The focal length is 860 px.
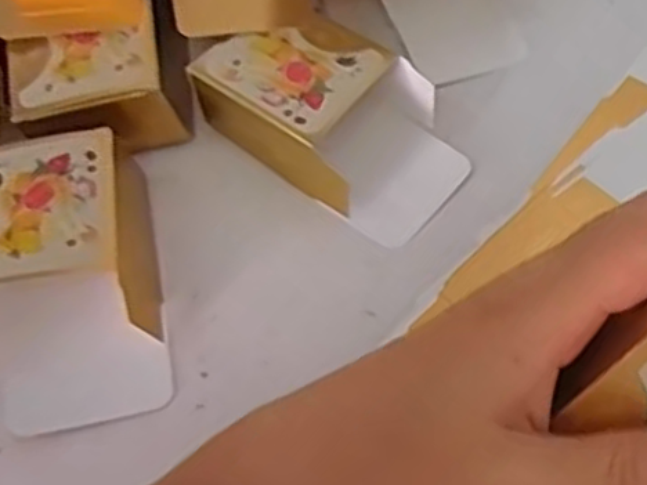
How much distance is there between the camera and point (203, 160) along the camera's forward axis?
0.518 metres

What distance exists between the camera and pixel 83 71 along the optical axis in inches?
19.89

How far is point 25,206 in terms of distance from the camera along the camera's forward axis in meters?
0.458

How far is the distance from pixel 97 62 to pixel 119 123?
1.28 inches

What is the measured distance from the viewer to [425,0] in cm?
53.0

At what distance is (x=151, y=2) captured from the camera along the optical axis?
51.9 centimetres

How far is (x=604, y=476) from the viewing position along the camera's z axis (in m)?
0.187

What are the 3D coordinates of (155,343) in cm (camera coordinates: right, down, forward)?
(-7.4, 5.0, 45.1)

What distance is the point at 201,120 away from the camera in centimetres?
52.5

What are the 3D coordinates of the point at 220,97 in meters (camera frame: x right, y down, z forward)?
(-0.048, -0.076, 0.506)

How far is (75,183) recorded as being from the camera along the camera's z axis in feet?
1.519

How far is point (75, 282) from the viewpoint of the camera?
0.441 metres

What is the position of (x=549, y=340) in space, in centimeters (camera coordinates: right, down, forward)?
(5.2, 2.3, 19.3)
